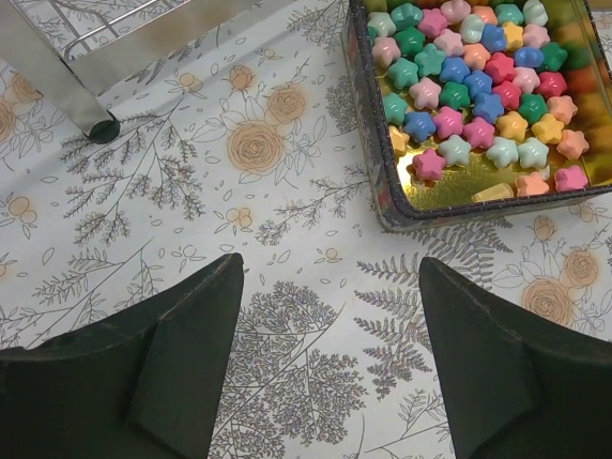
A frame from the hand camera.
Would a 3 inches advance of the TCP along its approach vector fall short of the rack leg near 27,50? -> yes
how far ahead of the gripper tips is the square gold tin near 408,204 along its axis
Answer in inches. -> about 3.2 inches
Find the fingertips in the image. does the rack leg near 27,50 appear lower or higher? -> higher
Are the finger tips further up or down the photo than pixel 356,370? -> up
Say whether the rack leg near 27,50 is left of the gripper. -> yes
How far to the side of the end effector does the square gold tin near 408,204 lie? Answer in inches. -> 1.7 inches to the right
